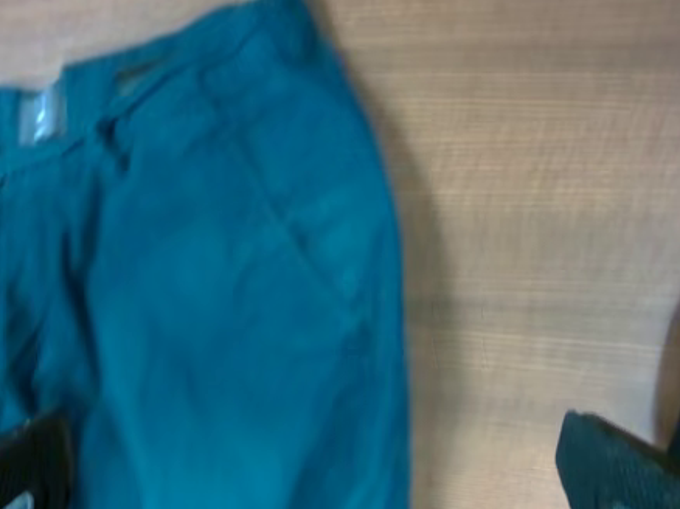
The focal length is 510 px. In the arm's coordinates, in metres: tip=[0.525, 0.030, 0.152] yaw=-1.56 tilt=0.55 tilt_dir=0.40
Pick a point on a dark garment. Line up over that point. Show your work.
Dark garment: pixel (131, 273)
Going straight down, the gripper lands at: (399, 348)
Offset right in the image: about -0.152 m
Offset up in the image: about 0.036 m
Image right, in the arm's axes = (cos(yaw), sin(yaw)) = (cos(-1.56), sin(-1.56)) = (0.011, -1.000)
Image up, in the arm's axes = (-sin(yaw), cos(yaw)) = (1.000, 0.011)
Move = offset right * image right + offset up * image up = -0.152 * (0.011, -1.000) + 0.036 * (1.000, 0.011) = (0.034, 0.152) m
Target = tip + move = (0.525, 0.030) + (0.034, 0.152) = (0.559, 0.182) m
Length of the move = sqrt(0.034^2 + 0.152^2) = 0.156 m
Lined up before moving (within 0.02 m)? 0.156 >= 0.02, so no
